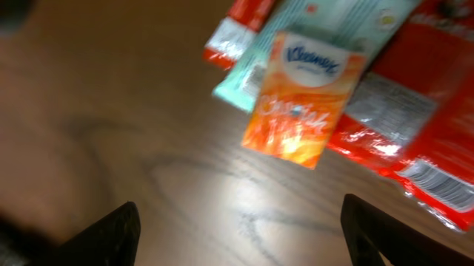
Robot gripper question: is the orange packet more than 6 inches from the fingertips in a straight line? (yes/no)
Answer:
No
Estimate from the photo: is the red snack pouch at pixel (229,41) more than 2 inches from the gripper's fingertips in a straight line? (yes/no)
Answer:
Yes
